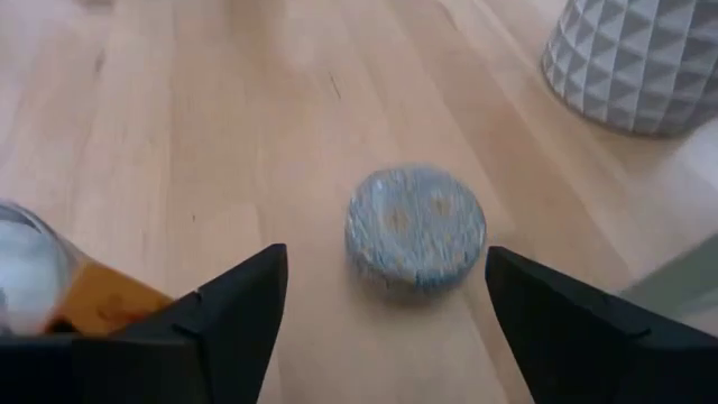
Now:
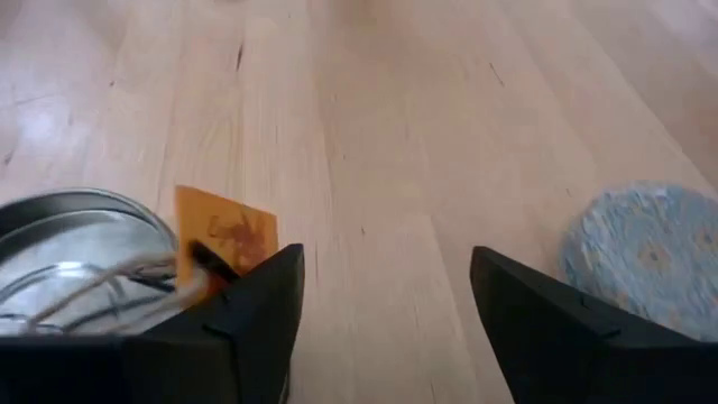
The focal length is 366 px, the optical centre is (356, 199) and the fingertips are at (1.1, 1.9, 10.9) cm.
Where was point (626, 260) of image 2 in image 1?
[374, 223]
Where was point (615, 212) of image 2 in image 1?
[375, 187]
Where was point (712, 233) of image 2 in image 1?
[443, 200]
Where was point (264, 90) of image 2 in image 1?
[119, 94]
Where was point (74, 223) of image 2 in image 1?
out of view
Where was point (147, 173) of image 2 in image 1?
out of view
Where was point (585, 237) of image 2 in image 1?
[350, 207]
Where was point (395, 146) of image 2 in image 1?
[235, 146]
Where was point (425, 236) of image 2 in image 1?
[248, 222]
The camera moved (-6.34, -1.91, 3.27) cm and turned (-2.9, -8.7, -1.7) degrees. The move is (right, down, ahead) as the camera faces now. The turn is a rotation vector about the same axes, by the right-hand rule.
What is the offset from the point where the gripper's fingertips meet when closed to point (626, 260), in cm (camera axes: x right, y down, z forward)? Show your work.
Same point in image 1: (374, 223)
Lens distortion: small
Without the rotation = (374, 223) rotated by (2.9, 8.7, 1.7) degrees = (430, 206)
Parallax in x = 430 - 626 = -196 px
Pixels from centre = 430 - 356 = 74 px
Depth = (focal length * move right - pixels from centre * move ahead) / parallax = (366 * (-6.34) - 74 * 3.27) / (-196) = (-2320.44 - 241.98) / (-196) = -2562.42 / (-196) = 13.1 cm
Right of the camera = (x - centre x) * depth / focal length = (626 - 356) * 13.1 / 366 = 9.7 cm
Down from the camera = (y - centre y) * depth / focal length = (260 - 199) * 13.1 / 366 = 2.2 cm
Offset = (right, down, depth) - fingertips = (9.7, 2.2, 13.1) - (1.1, 1.9, 10.9) = (8.6, 0.3, 2.2) cm
Would the fingertips close on that exact spot? no
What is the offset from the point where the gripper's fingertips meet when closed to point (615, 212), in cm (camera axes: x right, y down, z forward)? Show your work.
Same point in image 1: (375, 187)
Lens distortion: small
Without the rotation = (375, 187) rotated by (2.9, 8.7, 1.7) degrees = (432, 169)
Parallax in x = 432 - 615 = -183 px
Pixels from centre = 432 - 356 = 76 px
Depth = (focal length * move right - pixels from centre * move ahead) / parallax = (366 * (-6.34) - 76 * 3.27) / (-183) = (-2320.44 - 248.52) / (-183) = -2568.96 / (-183) = 14.0 cm
Right of the camera = (x - centre x) * depth / focal length = (615 - 356) * 14.0 / 366 = 9.9 cm
Down from the camera = (y - centre y) * depth / focal length = (212 - 199) * 14.0 / 366 = 0.5 cm
Offset = (right, down, depth) - fingertips = (9.9, 0.5, 14.0) - (1.1, 1.9, 10.9) = (8.8, -1.4, 3.1) cm
Would the fingertips close on that exact spot? no
